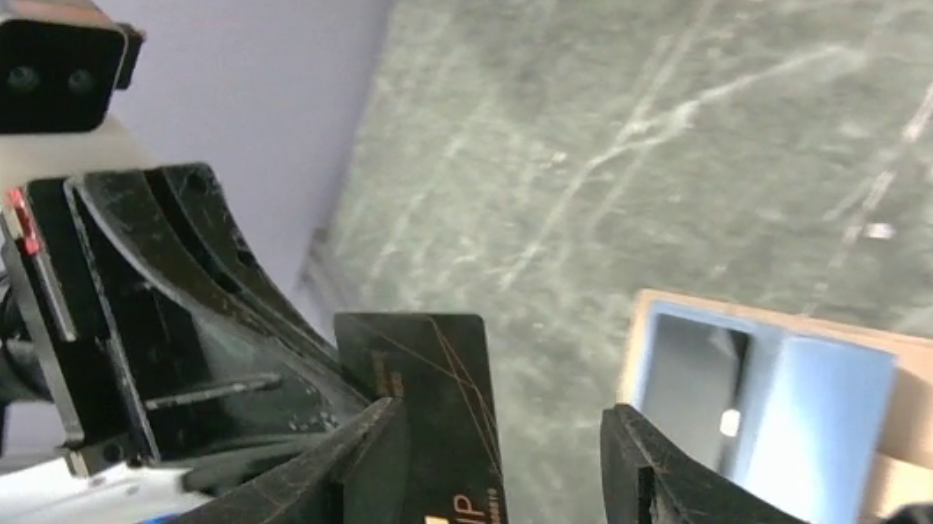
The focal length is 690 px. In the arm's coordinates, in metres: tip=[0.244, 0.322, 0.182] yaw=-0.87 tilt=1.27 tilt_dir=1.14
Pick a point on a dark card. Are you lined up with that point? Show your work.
Dark card: at (425, 361)
Spot straight below the gripper: (876, 423)
Error right in the image ≈ -0.060 m
Error up in the image ≈ 0.016 m
Image right, in the arm's axes = (cos(yaw), sin(yaw)) = (cos(-0.87), sin(-0.87)) = (0.645, -0.764)
Image up, in the arm's axes = (-sin(yaw), cos(yaw)) = (0.764, 0.645)
Move = error right × image right + error up × image up = -0.060 × (0.645, -0.764) + 0.016 × (0.764, 0.645) = (-0.026, 0.056) m
Goal = tip + move = (0.244, 0.322) + (-0.026, 0.056) = (0.218, 0.378) m
Length of the move = √((-0.026)² + 0.056²) = 0.062 m
Lined up (within 0.02 m)? 0.062 ≥ 0.02, so no
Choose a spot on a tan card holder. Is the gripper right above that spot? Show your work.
Tan card holder: at (918, 468)
Spot straight below the gripper: (876, 423)
Error right in the image ≈ 0.009 m
Error up in the image ≈ -0.016 m
Image right, in the arm's axes = (cos(yaw), sin(yaw)) = (cos(-0.87), sin(-0.87)) = (0.645, -0.764)
Image up, in the arm's axes = (-sin(yaw), cos(yaw)) = (0.764, 0.645)
Move = error right × image right + error up × image up = 0.009 × (0.645, -0.764) + (-0.016) × (0.764, 0.645) = (-0.006, -0.017) m
Goal = tip + move = (0.244, 0.322) + (-0.006, -0.017) = (0.238, 0.305) m
Length of the move = √((-0.006)² + (-0.017)²) = 0.018 m
Lined up (within 0.02 m)? 0.018 < 0.02, so yes
